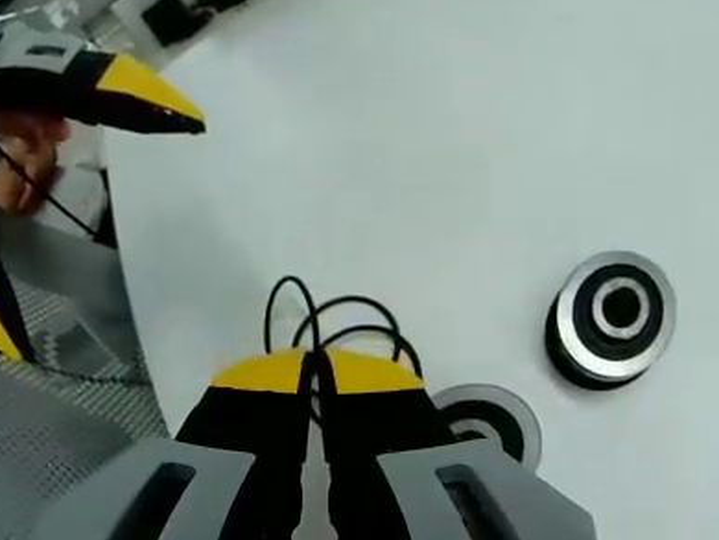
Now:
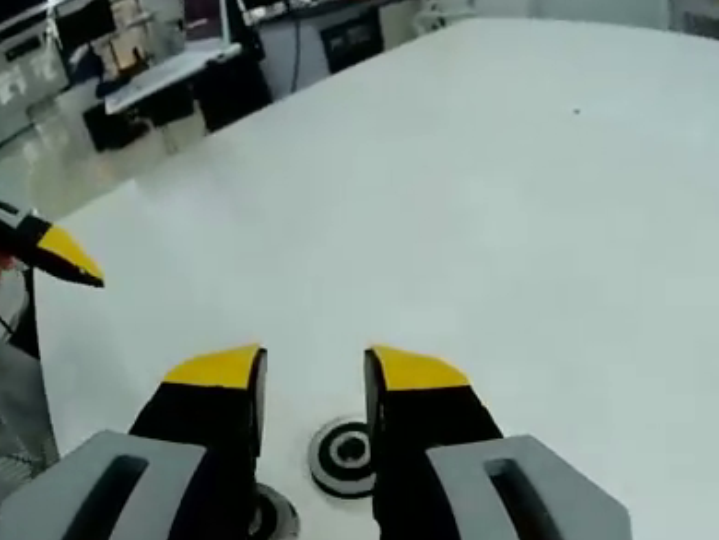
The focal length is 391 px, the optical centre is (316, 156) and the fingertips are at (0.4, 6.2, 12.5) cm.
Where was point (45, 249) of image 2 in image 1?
[108, 91]
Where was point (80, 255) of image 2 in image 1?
[163, 90]
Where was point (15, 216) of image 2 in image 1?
[61, 58]
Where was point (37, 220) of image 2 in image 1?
[94, 54]
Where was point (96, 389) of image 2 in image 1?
[196, 275]
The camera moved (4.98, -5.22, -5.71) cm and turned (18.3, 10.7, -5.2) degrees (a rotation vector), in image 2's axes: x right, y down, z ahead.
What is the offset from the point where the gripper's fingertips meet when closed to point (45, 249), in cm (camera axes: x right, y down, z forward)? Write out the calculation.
In image 1: (108, 91)
Lens distortion: too large to triangulate
Depth ≈ 18.1 cm
Right of the camera ≈ -15.6 cm
Down from the camera ≈ 5.4 cm
From the fingertips = (right, down, depth) − fingertips = (-15.6, 5.4, 18.1) − (0.4, 6.2, 12.5) = (-16.0, -0.8, 5.6) cm
Between the fingers? no
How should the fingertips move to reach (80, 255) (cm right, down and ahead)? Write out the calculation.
In image 1: (163, 90)
Lens distortion: too large to triangulate
Depth ≈ 18.9 cm
Right of the camera ≈ -13.5 cm
Down from the camera ≈ 5.7 cm
From the fingertips = (right, down, depth) − fingertips = (-13.5, 5.7, 18.9) − (0.4, 6.2, 12.5) = (-13.9, -0.5, 6.4) cm
Between the fingers? no
